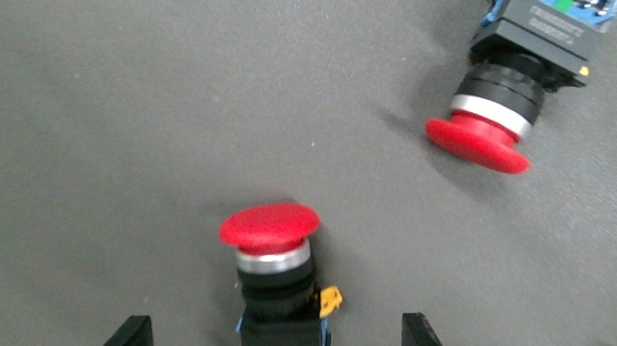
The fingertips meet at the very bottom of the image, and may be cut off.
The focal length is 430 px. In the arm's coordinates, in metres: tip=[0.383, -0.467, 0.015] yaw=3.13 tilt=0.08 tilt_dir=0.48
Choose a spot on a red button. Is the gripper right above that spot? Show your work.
Red button: pixel (275, 298)
Spot straight below the gripper: (279, 342)
Gap right in the image: about -0.001 m
Gap up in the image: about 0.018 m
Image right, in the arm's axes = (cos(yaw), sin(yaw)) = (cos(3.13), sin(3.13)) = (-1.000, 0.012)
Image up, in the arm's axes = (-sin(yaw), cos(yaw)) = (-0.012, -1.000)
Move = gap right * image right + gap up * image up = -0.001 * (-1.000, 0.012) + 0.018 * (-0.012, -1.000) = (0.001, -0.018) m
Goal = tip + move = (0.383, -0.467) + (0.001, -0.018) = (0.384, -0.485) m
Length of the move = sqrt(0.001^2 + (-0.018)^2) = 0.018 m
Lined up (within 0.02 m)? 0.018 < 0.02, so yes
